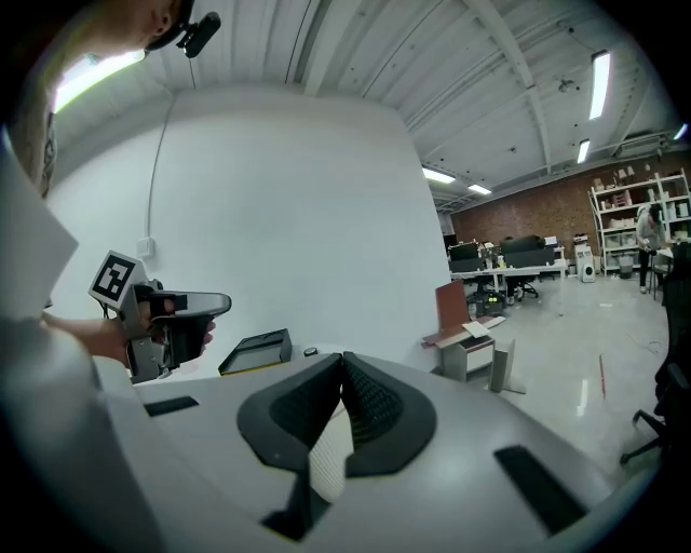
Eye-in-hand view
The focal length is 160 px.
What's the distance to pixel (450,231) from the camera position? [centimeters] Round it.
Roughly 478 cm from the viewpoint.
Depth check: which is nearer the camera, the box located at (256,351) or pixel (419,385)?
pixel (419,385)
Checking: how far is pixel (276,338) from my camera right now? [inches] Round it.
Depth: 22 in.
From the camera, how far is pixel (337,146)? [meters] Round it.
0.94 m from the camera.
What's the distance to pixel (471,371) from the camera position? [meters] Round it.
It's about 0.79 m away.
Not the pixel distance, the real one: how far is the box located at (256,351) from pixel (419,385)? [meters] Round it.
The distance is about 0.61 m.
